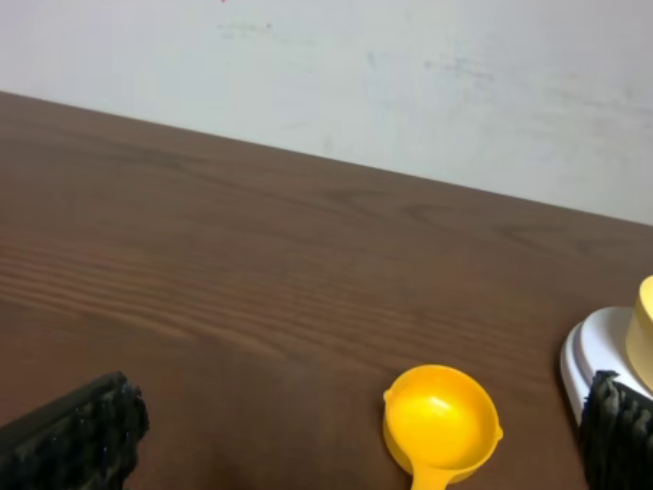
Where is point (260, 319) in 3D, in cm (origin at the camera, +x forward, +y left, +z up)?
(34.2, 4.7, -5.3)

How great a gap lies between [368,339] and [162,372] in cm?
13.8

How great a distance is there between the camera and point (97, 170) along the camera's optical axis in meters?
0.488

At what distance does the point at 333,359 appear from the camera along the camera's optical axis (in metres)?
0.319

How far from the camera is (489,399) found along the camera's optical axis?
0.909ft

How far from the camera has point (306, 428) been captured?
0.272 metres

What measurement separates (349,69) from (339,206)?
0.175 meters

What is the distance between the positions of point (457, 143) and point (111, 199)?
39.5 centimetres

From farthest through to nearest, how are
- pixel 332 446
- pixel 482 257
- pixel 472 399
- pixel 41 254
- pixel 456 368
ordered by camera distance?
pixel 482 257, pixel 41 254, pixel 456 368, pixel 472 399, pixel 332 446

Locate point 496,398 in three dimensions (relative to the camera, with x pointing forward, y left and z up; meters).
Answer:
(0.308, -0.115, -0.104)

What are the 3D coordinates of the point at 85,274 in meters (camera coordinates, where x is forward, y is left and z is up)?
(0.357, 0.175, -0.022)

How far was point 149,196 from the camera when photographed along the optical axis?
46.0 cm

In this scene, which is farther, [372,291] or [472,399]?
[372,291]

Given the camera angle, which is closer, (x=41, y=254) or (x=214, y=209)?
(x=41, y=254)

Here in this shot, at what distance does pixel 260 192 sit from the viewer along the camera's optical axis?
50.1 centimetres

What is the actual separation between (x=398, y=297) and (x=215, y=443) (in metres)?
0.185

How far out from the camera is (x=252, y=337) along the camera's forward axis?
32.6cm

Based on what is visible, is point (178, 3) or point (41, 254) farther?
point (178, 3)

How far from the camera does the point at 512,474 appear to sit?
0.262m

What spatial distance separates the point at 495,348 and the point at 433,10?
0.375 meters

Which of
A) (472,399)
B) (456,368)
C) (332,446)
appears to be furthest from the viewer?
(456,368)

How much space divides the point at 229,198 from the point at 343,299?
17.7 centimetres

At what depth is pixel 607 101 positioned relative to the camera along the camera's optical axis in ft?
1.741
